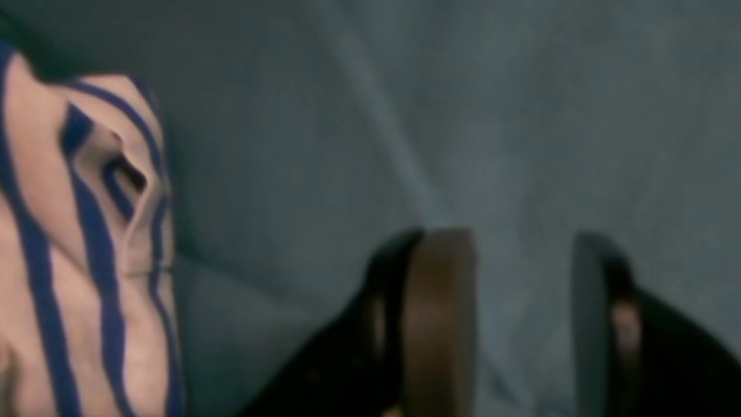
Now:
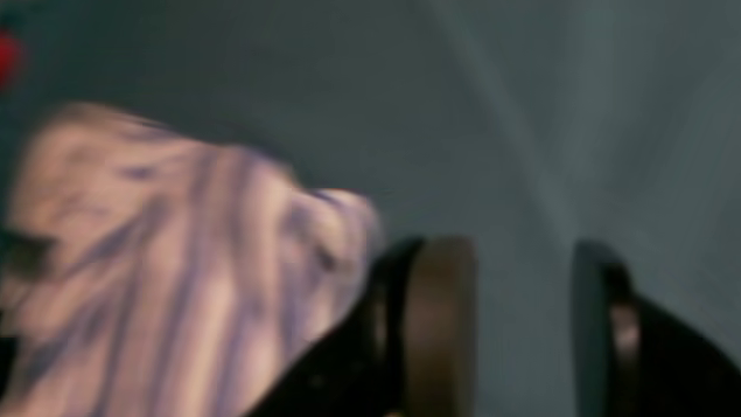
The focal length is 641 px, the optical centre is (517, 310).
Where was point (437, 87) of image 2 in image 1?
out of view
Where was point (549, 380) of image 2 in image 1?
hidden
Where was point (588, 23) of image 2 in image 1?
out of view
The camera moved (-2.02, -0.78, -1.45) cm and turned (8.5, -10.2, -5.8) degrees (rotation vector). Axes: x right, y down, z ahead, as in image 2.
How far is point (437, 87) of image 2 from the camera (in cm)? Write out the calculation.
In image 1: out of view, so can't triangulate
Depth by eye ≈ 23.7 cm
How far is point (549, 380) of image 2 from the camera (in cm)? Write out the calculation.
In image 1: hidden, so can't triangulate
Depth by eye ≈ 19.4 cm
